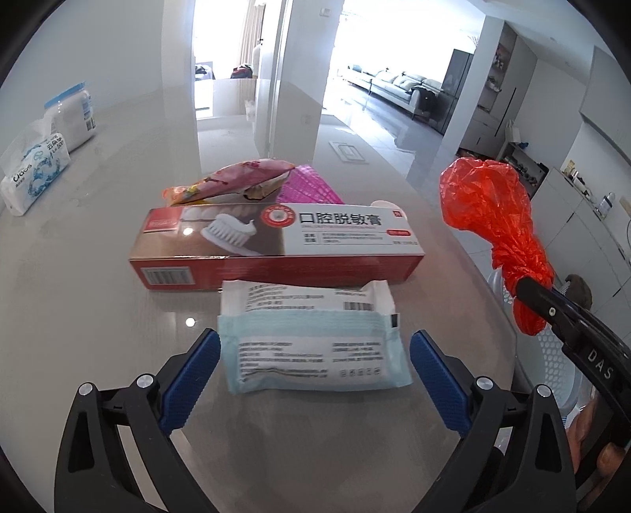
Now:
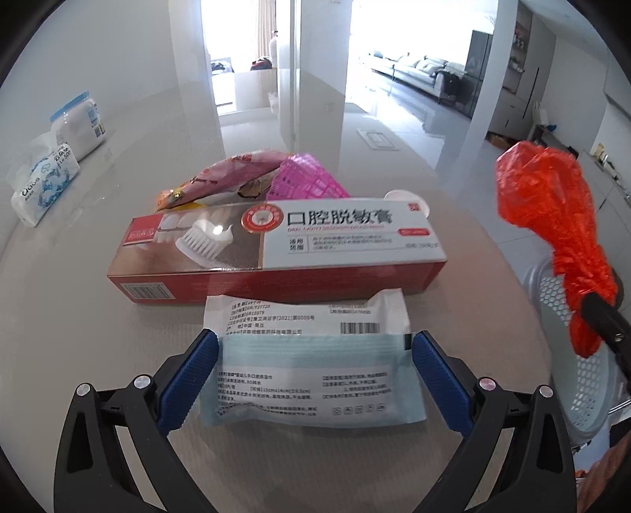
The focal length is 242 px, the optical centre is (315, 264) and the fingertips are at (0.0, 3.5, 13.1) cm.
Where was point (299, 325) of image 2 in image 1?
[312, 303]
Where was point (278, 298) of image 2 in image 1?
[292, 281]
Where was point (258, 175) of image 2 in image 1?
[261, 180]
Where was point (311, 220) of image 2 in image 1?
[319, 220]
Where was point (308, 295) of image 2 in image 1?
[317, 280]
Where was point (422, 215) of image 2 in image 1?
[404, 220]
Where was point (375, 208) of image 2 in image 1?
[367, 213]
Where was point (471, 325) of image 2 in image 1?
[444, 309]
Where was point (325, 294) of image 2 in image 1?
[330, 280]
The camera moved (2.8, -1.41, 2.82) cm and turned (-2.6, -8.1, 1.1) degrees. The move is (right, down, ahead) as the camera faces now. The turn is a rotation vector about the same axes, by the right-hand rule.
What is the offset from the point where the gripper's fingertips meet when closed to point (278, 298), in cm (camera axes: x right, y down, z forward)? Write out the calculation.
Same point in image 1: (292, 281)
Lens distortion: small
With the camera's turn undone = (292, 281) rotated by (2.6, 8.1, -1.1) degrees = (327, 270)
Parallax in x = 327 - 278 = 49 px
Pixels from centre = 327 - 315 = 12 px
Depth = (focal length * move right - pixels from centre * move ahead) / parallax = (242 * 2.8 - 12 * 2.82) / 49 = (677.6 - 33.84) / 49 = 643.76 / 49 = 13.1 cm
Right of the camera = (x - centre x) * depth / focal length = (278 - 315) * 13.1 / 242 = -2.0 cm
Down from the camera = (y - centre y) * depth / focal length = (298 - 264) * 13.1 / 242 = 1.8 cm
From the fingertips = (right, down, depth) - fingertips = (-2.0, 1.8, 13.1) - (0.0, 3.5, 13.1) = (-2.0, -1.7, 0.0) cm
Would closing now pinch that exact spot? maybe
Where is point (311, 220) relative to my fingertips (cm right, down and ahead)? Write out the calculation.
Same point in image 1: (319, 220)
Lens distortion: small
With the camera's turn undone = (319, 220) rotated by (2.6, 8.1, -1.1) degrees = (353, 208)
Parallax in x = 353 - 311 = 42 px
Pixels from centre = 353 - 315 = 38 px
Depth = (focal length * move right - pixels from centre * move ahead) / parallax = (242 * 2.8 - 38 * 2.82) / 42 = (677.6 - 107.16) / 42 = 570.44 / 42 = 13.6 cm
Right of the camera = (x - centre x) * depth / focal length = (311 - 315) * 13.6 / 242 = -0.2 cm
Down from the camera = (y - centre y) * depth / focal length = (220 - 264) * 13.6 / 242 = -2.5 cm
From the fingertips = (right, down, depth) - fingertips = (-0.2, -2.5, 13.6) - (0.0, 3.5, 13.1) = (-0.2, -6.0, 0.5) cm
Would closing now pinch that exact spot? no
